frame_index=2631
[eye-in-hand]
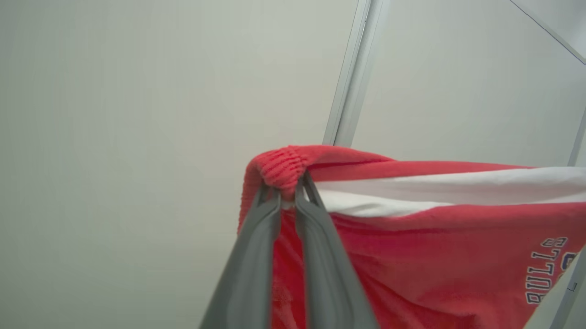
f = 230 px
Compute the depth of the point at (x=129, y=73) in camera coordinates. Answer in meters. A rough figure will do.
0.35
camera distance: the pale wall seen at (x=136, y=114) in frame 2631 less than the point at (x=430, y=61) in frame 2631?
Yes.
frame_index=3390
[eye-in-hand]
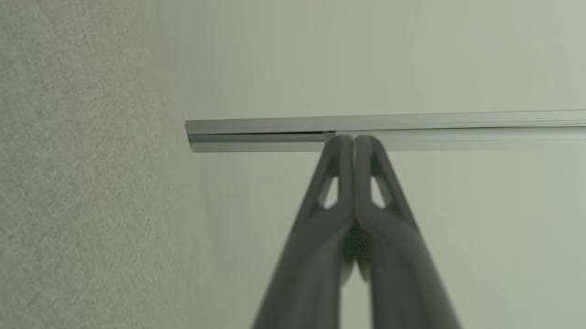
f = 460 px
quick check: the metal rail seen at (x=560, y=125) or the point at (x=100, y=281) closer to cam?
point at (x=100, y=281)
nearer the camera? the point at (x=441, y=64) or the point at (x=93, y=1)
point at (x=93, y=1)
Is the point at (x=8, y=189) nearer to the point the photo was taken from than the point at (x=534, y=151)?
Yes.
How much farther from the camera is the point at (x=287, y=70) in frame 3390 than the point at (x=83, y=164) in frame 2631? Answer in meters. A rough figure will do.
0.35
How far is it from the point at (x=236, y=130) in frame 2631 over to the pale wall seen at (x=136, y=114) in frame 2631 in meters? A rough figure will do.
0.16
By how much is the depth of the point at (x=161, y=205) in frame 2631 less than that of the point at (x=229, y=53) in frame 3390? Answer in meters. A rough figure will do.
0.31
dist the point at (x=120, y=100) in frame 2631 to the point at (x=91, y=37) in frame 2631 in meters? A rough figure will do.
0.10
